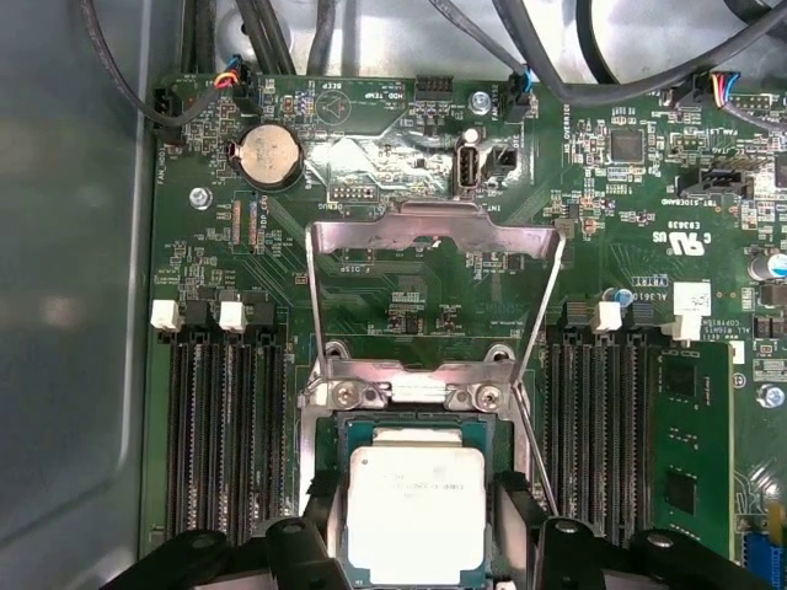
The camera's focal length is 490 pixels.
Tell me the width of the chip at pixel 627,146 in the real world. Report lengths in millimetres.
Roughly 12 mm
